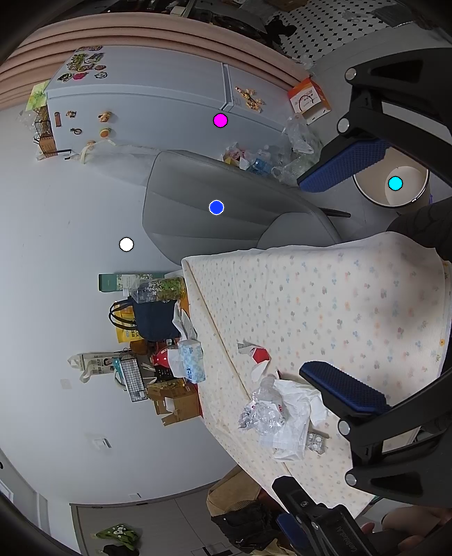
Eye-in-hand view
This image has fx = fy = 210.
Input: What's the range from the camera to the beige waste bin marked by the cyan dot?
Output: Approx. 54.8 cm.
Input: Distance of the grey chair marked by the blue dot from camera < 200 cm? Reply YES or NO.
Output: YES.
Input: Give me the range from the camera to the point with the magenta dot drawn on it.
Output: Approx. 85.4 cm.
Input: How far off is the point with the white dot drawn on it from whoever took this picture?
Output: Approx. 103.2 cm.
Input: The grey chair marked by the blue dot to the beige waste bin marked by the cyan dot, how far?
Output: Approx. 65.0 cm.
